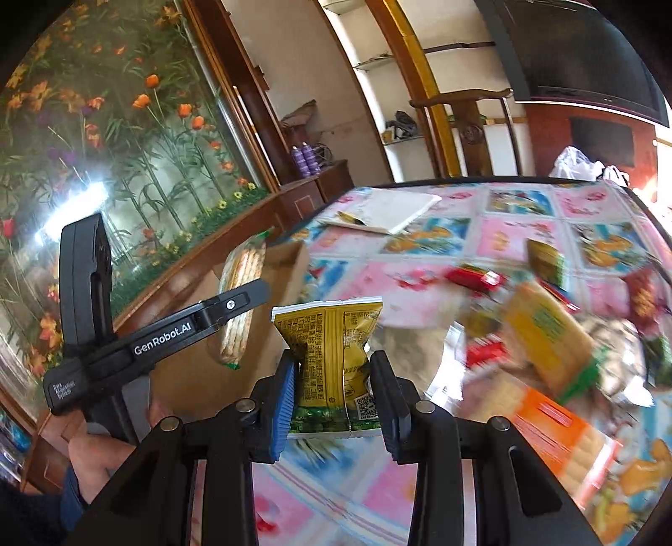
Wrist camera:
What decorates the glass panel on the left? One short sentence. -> It is decorated with orange and other coloured flowers on green stems.
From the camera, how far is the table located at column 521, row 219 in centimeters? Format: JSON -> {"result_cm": 31.2}
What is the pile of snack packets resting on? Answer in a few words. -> the cloth-covered table
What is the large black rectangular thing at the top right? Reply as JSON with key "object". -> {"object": "television"}
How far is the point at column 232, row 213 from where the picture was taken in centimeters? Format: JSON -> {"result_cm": 125.0}
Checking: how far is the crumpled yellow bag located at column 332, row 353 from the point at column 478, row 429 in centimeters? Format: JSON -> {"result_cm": 6.7}
